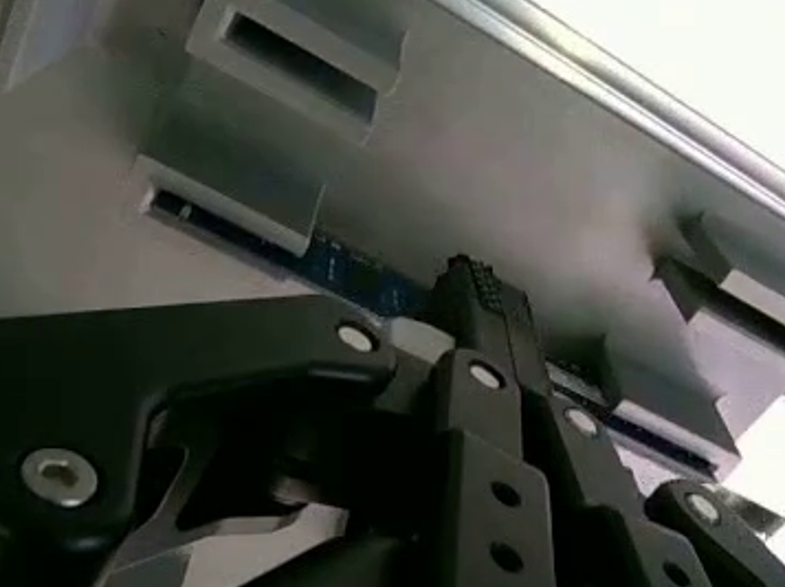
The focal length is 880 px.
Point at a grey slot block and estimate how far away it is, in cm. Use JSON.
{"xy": [322, 64], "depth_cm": 15.9}
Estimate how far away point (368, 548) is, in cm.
9.0
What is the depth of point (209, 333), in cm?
10.4
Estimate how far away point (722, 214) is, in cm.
19.3
